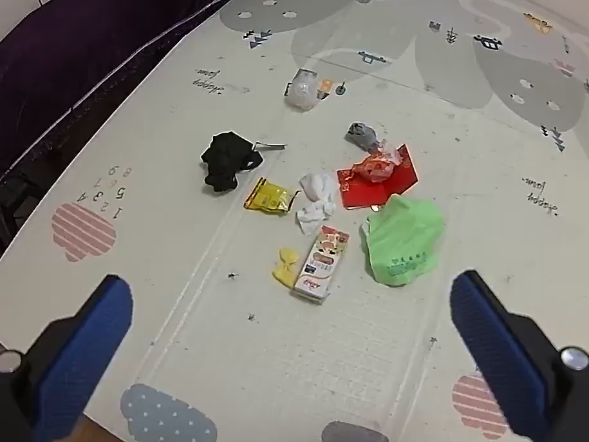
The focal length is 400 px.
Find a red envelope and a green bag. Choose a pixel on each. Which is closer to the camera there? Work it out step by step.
Red envelope: pixel (360, 192), depth ≈ 72.8 cm
Green bag: pixel (403, 233), depth ≈ 63.4 cm
Compare the depths: 63.4 < 72.8
Closer: green bag
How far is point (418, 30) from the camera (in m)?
1.061
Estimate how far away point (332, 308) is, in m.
0.602
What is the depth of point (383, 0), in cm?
114.7
